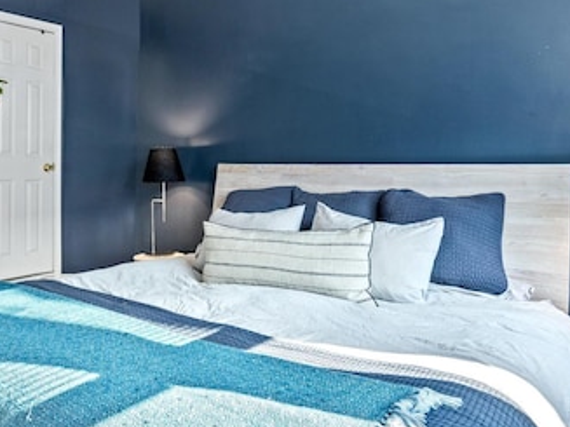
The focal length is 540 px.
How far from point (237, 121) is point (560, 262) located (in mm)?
2068

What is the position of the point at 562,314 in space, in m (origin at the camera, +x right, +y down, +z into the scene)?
(1.11, 0.40, 2.48)

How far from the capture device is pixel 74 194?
4346mm

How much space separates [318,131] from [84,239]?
2272 millimetres

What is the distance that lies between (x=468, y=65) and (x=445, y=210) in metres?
0.87

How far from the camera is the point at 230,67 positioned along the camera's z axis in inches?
148

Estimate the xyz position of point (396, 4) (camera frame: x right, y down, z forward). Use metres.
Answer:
(0.62, -1.20, 3.15)

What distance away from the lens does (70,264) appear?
14.4ft

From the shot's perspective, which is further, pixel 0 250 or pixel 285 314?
pixel 0 250

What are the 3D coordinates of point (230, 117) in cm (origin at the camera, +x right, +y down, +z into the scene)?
(-40, -69, 379)

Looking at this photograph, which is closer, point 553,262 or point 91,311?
point 91,311

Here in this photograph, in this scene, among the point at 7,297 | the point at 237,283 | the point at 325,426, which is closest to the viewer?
the point at 325,426

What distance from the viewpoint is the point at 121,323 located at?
1622 mm

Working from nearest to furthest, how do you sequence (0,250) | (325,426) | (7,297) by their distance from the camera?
(325,426)
(7,297)
(0,250)

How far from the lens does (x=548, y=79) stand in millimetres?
2805

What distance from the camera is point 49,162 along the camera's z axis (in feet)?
13.6

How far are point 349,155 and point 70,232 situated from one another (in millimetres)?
2484

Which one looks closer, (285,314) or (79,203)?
(285,314)

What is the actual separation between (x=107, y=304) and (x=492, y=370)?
1.21 metres

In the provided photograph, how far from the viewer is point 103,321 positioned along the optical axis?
1.62 metres

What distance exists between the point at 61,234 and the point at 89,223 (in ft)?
0.81

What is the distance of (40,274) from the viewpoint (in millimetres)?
4231

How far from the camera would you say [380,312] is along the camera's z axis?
2101mm
